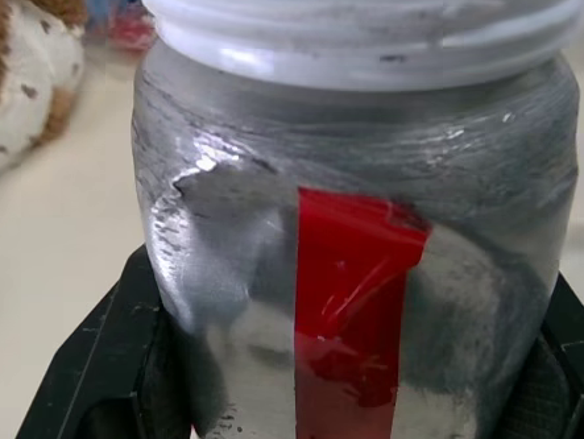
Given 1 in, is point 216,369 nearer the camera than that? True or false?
false
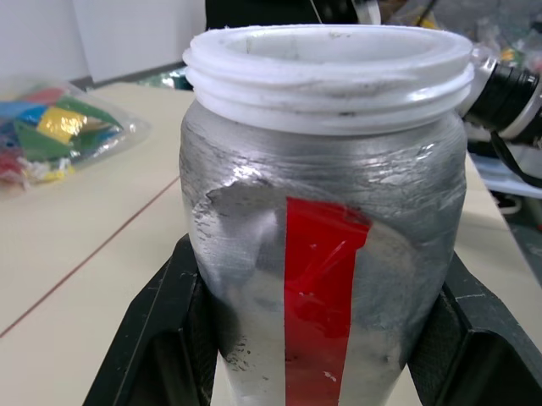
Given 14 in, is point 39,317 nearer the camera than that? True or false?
true
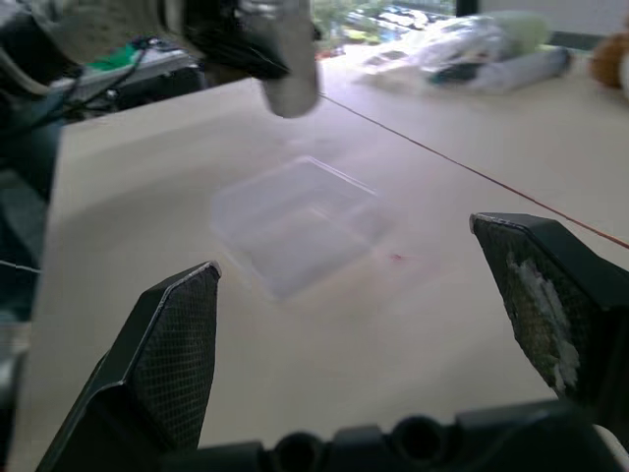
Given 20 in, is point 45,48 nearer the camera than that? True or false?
true
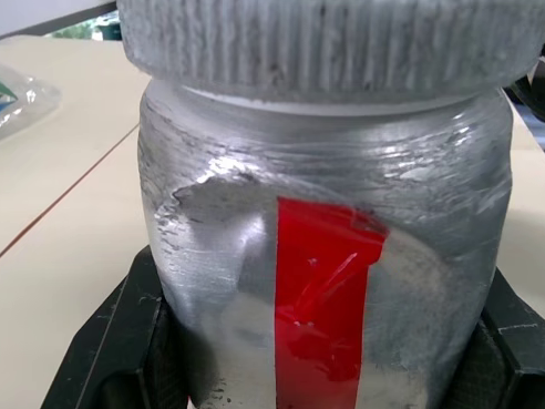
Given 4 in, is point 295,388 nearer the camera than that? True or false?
true
